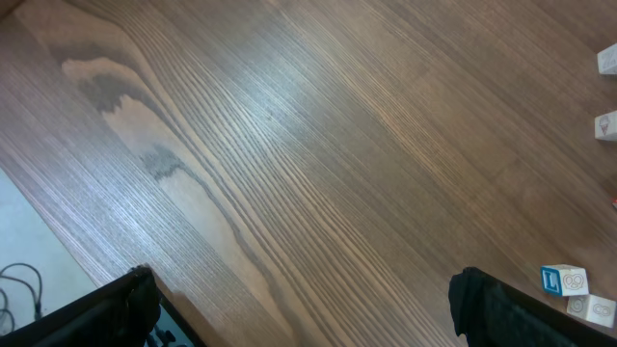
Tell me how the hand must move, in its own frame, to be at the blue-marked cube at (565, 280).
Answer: right 0.298 m / down 0.196 m / forward 0.199 m
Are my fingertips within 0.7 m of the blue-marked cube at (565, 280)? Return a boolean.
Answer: true
